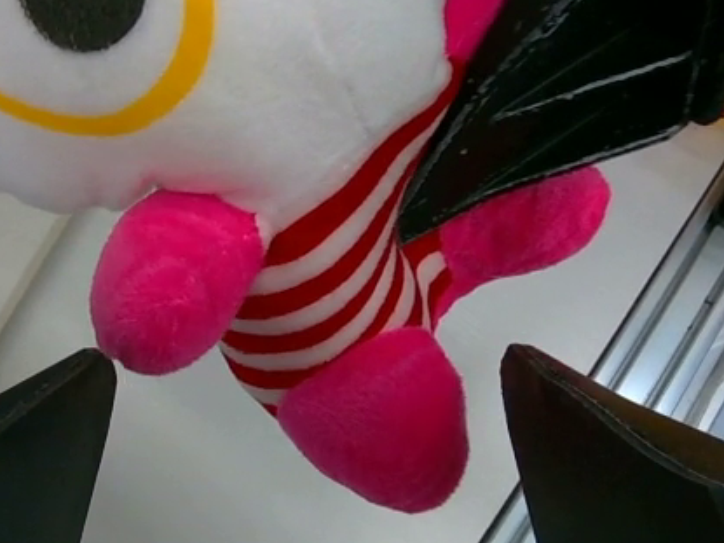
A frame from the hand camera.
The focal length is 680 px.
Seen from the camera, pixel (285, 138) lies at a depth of 11.8 centimeters.
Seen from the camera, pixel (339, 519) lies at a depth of 49.0 centimeters.
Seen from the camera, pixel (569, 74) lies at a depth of 16.0 centimeters.
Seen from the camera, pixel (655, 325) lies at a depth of 56.4 centimeters.
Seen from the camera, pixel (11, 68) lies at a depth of 10.7 centimeters.
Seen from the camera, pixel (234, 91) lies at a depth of 11.1 centimeters.
